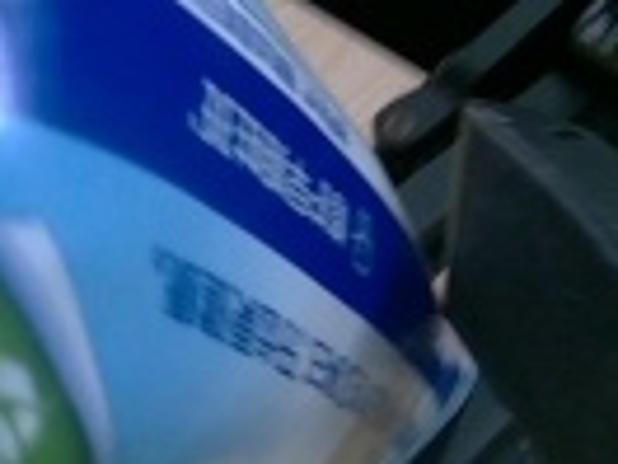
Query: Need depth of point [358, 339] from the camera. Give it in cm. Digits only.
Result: 10.7
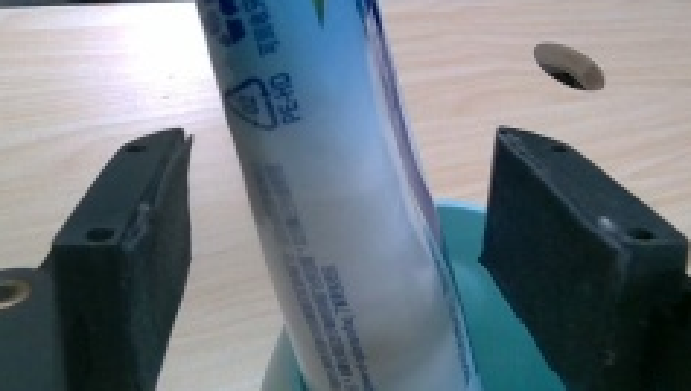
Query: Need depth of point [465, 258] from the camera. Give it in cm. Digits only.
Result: 17.0
